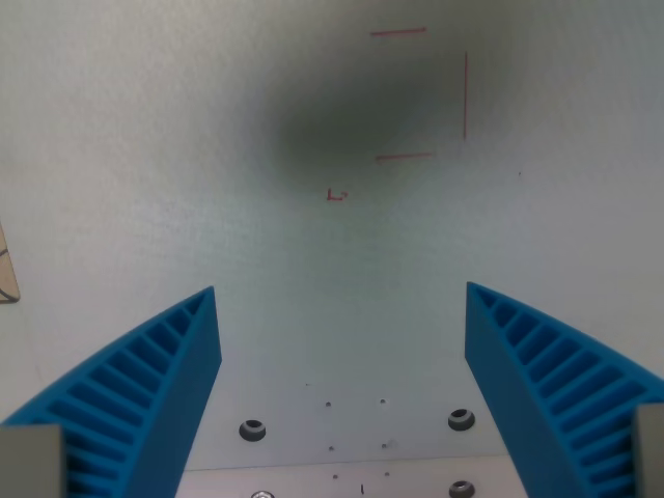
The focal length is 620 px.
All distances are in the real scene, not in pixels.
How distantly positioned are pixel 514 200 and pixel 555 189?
0.024 meters

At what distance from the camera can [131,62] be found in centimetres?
33.1

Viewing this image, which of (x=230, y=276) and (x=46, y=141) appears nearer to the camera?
(x=46, y=141)

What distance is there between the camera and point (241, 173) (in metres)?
0.356

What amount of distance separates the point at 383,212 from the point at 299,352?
0.109m

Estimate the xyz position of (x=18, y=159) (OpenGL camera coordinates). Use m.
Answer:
(-0.176, 0.053, -0.351)

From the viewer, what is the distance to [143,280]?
1.257ft

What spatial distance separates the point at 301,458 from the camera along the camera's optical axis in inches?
17.22

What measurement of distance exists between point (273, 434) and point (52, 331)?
15.8 cm

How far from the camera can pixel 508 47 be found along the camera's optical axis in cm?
33.0

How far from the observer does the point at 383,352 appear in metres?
0.406

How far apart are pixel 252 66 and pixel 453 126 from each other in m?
0.114

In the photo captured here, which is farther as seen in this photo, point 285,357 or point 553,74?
point 285,357

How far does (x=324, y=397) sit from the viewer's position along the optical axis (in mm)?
419

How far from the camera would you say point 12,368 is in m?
0.407

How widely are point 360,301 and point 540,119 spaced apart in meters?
0.148

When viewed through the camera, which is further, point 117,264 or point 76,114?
point 117,264

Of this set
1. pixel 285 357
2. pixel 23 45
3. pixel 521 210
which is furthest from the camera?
pixel 285 357

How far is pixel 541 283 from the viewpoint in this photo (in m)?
0.389

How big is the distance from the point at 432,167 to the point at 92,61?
0.190m

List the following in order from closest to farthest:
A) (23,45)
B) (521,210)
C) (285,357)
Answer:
1. (23,45)
2. (521,210)
3. (285,357)

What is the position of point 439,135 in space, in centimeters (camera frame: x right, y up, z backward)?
(5.8, 6.7, -34.9)

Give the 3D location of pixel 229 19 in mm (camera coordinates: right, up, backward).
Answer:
(-54, 121, -322)
